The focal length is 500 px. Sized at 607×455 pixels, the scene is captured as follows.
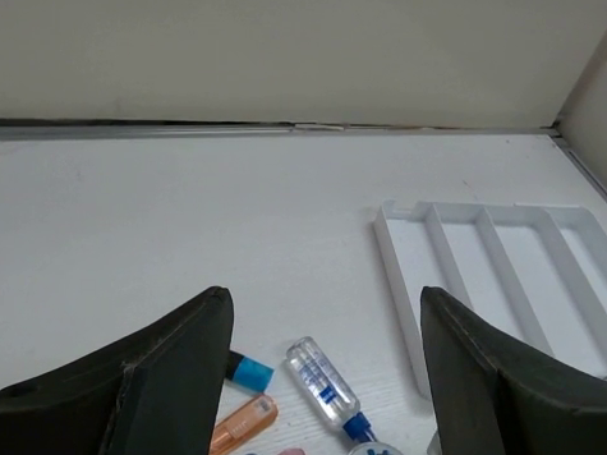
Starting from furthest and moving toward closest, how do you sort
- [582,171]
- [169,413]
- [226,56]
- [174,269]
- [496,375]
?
1. [582,171]
2. [226,56]
3. [174,269]
4. [169,413]
5. [496,375]

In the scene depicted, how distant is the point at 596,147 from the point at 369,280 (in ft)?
1.996

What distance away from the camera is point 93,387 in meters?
0.077

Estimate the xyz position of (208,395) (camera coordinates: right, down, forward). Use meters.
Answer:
(-0.023, 0.041, 0.124)

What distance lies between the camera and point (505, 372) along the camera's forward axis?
0.077 m

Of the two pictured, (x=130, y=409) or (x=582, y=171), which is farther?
(x=582, y=171)

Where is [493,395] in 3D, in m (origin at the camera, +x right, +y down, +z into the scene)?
(0.029, 0.025, 0.072)

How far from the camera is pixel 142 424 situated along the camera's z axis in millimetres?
86

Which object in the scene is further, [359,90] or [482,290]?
[359,90]

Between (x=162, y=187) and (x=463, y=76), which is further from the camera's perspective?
(x=463, y=76)

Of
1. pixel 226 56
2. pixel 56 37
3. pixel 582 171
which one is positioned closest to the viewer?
pixel 56 37

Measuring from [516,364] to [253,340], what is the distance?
0.449m

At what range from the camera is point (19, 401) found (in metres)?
0.068

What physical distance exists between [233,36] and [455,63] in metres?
0.362

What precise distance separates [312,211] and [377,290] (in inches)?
5.51

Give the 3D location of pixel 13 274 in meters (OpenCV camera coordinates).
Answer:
(-0.285, 0.046, 0.513)

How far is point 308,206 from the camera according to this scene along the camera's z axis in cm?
66.1

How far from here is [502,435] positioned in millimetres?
68

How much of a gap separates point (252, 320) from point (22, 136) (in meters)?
0.381

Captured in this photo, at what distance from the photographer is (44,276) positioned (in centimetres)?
51.8

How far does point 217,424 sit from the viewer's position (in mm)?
441

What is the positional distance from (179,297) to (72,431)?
18.83 inches

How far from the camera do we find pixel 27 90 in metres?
0.639
